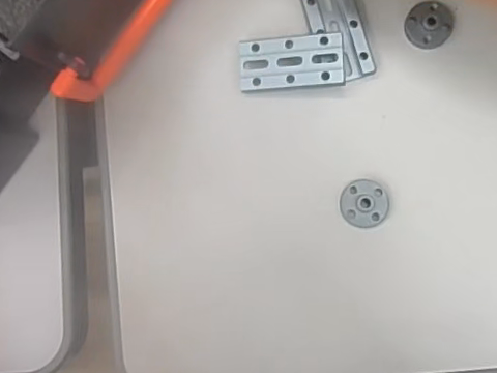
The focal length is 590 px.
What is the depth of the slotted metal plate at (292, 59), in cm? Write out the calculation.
Opposite edges: (238, 69), (345, 58)
Actual size: about 4.9 cm
Apparent size = sqrt((345 - 238)^2 + (69 - 58)^2) = 108 px
Depth = focal length * actual size / apparent size = 590 * 4.9 / 108 = 26.8 cm
